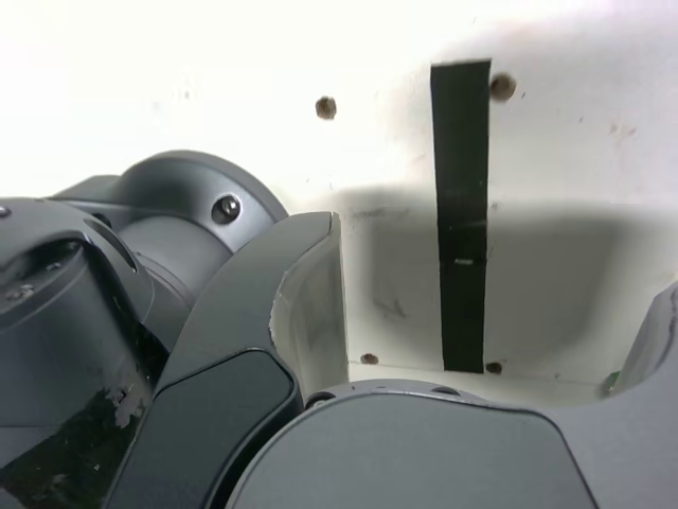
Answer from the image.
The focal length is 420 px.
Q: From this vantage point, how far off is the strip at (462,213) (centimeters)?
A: 17.0 cm
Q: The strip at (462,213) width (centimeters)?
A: 1.9 cm
